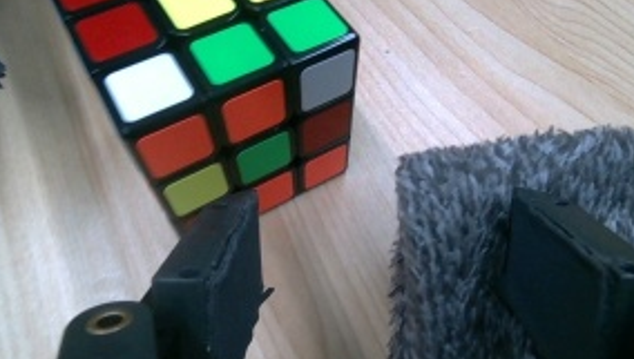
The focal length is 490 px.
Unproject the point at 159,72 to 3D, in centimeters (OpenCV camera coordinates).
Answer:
(-3.3, -2.3, 10.5)

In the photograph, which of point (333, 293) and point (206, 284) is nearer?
point (206, 284)

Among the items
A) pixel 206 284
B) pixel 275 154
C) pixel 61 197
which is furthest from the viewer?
pixel 61 197

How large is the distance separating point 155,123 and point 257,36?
0.100 feet

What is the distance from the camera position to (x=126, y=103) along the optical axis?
101mm

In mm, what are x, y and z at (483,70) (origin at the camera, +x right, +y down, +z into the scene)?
(63, -42, 182)

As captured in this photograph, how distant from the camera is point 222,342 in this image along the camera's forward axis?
6.9 cm

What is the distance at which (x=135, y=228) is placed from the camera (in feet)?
0.49

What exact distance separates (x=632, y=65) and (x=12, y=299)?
0.23 metres

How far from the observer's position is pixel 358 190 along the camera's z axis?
0.15m

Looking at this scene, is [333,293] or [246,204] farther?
[333,293]

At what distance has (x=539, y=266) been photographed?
81 millimetres

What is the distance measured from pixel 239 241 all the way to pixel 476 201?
0.05m

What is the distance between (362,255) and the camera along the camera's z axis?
144 millimetres

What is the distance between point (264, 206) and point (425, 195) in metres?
0.06

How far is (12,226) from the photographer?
0.15m

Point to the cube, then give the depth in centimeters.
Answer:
[206,65], 10.6 centimeters

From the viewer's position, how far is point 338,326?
13.3cm
